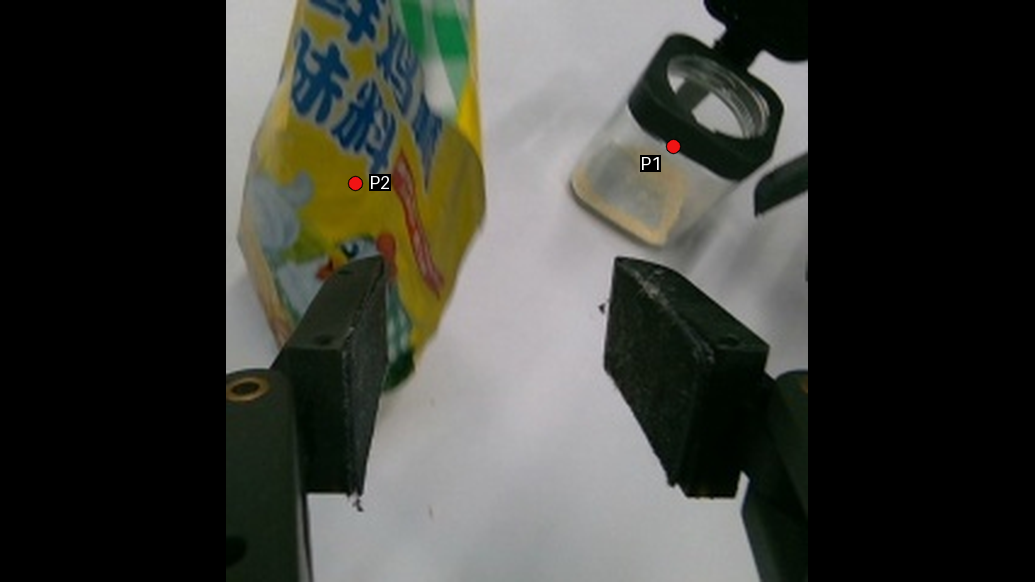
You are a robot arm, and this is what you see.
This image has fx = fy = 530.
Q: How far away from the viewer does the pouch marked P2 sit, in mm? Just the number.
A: 152
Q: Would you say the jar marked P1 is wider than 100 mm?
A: No.
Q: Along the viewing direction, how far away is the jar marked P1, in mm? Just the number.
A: 256
